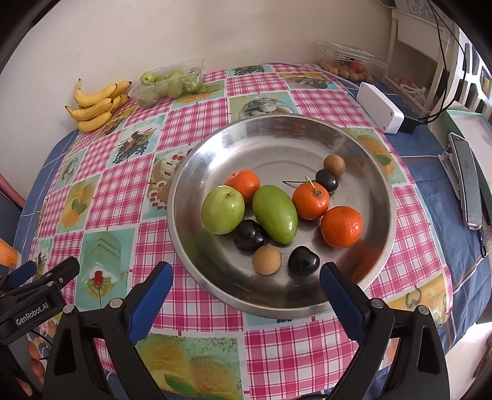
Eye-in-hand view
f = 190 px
Out of the dark cherry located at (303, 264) and the green mango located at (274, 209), the wider one in real life is the green mango.
Vertical direction of the dark cherry from the steel bowl located at (289, 146) in the frame: down
Vertical direction of the green mango from the steel bowl located at (289, 146) in the frame: down
Sliding the steel bowl located at (289, 146) over to the green apple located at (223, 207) would move it in the image in this vertical direction: down.
the steel bowl located at (289, 146) is the destination; in depth from the camera, the dark cherry goes farther
The horizontal direction the green apple must move in the image to reach the dark cherry is right.
